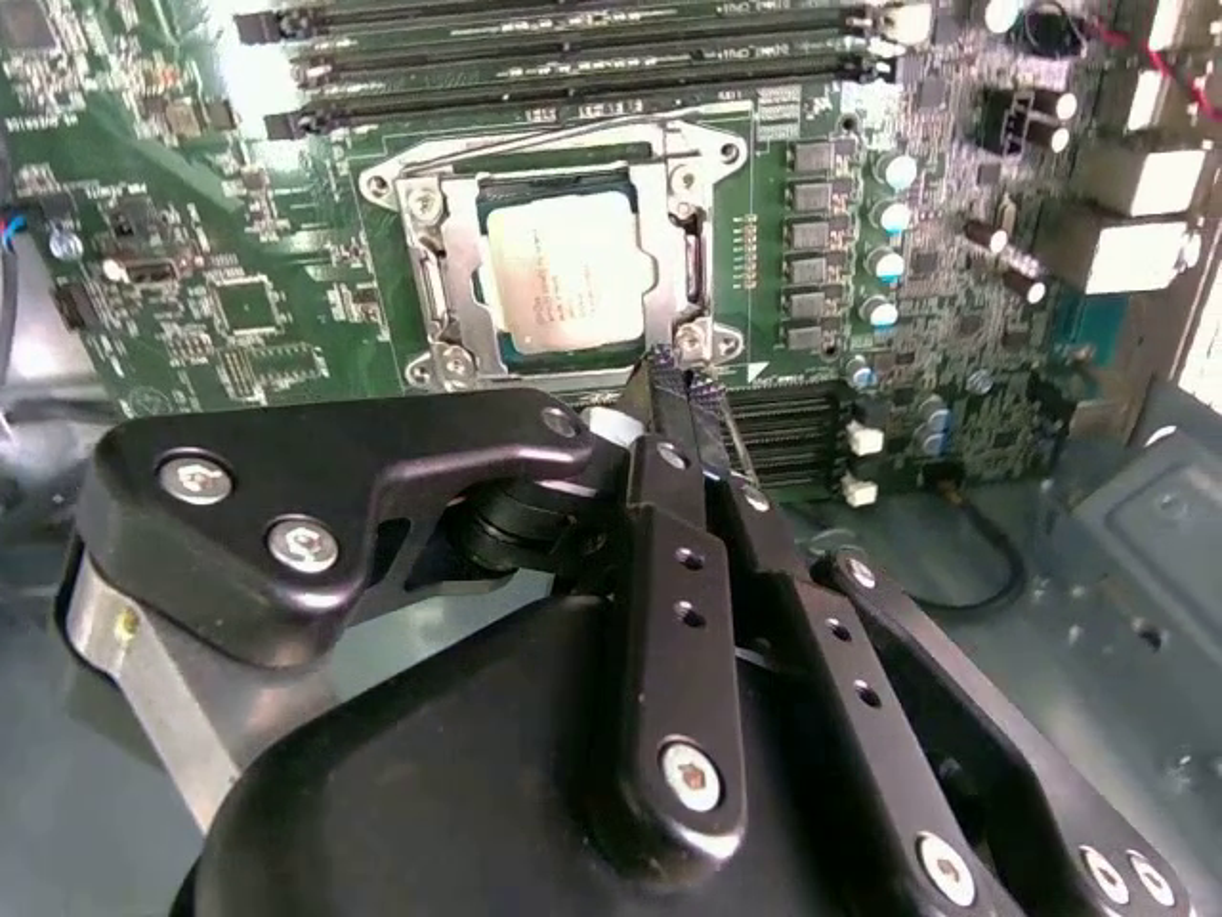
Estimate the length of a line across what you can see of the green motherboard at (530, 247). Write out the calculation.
Real size ~ 27.9 cm
Endpoints: (41, 247), (1032, 247)
Apparent size = 1032 - 41 = 991 px
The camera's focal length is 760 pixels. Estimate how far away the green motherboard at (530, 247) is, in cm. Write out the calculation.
Distance = focal length * real size / apparent size = 760 * 27.9 / 991 = 21.4 cm
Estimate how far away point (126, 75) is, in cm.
18.4
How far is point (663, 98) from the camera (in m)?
0.19
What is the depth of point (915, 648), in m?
0.10
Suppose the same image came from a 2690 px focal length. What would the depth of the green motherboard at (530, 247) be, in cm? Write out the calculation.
Distance = focal length * real size / apparent size = 2690 * 27.9 / 991 = 75.7 cm
